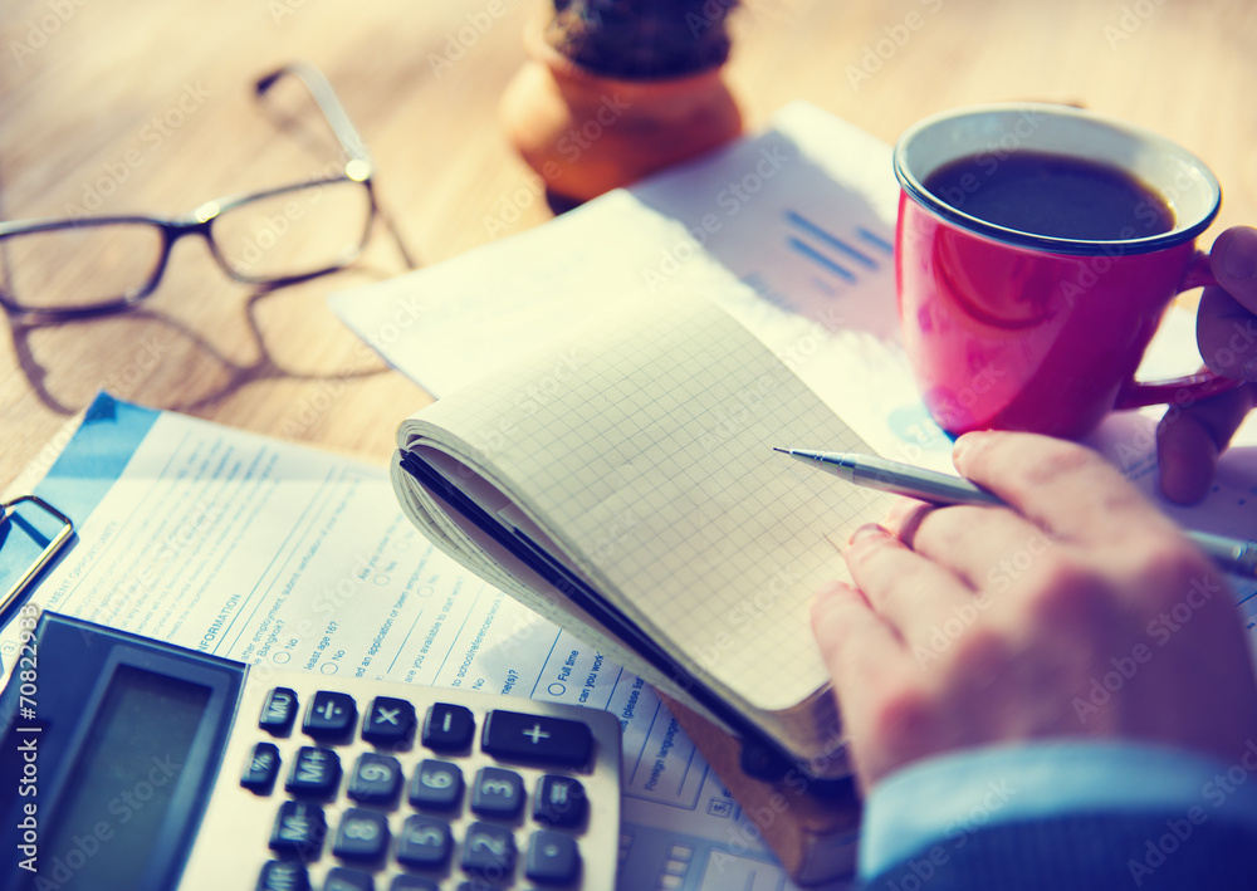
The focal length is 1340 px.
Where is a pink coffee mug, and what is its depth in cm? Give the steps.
Pixel: (1040, 284)
Endpoints: (1037, 103), (1045, 432)
Apparent span = sqrt((1045 - 1037)^2 + (432 - 103)^2) = 329 px
True span ≈ 8.7 cm
Depth = focal length * true span / apparent span = 1340 * 8.7 / 329 = 35.4 cm
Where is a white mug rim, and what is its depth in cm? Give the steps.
Pixel: (1047, 240)
Endpoints: (894, 160), (1218, 207)
Apparent span = sqrt((1218 - 894)^2 + (207 - 160)^2) = 327 px
True span ≈ 8.3 cm
Depth = focal length * true span / apparent span = 1340 * 8.3 / 327 = 34.0 cm
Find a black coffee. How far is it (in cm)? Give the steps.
Pixel: (1052, 196)
Endpoints: (927, 179), (1173, 214)
Apparent span = sqrt((1173 - 927)^2 + (214 - 179)^2) = 248 px
True span ≈ 6.8 cm
Depth = focal length * true span / apparent span = 1340 * 6.8 / 248 = 36.7 cm
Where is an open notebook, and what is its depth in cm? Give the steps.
Pixel: (656, 510)
Endpoints: (490, 375), (845, 763)
Apparent span = sqrt((845 - 490)^2 + (763 - 375)^2) = 526 px
True span ≈ 12.3 cm
Depth = focal length * true span / apparent span = 1340 * 12.3 / 526 = 31.3 cm
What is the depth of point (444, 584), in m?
0.342
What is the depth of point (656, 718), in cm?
31.3
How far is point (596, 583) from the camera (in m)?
0.299
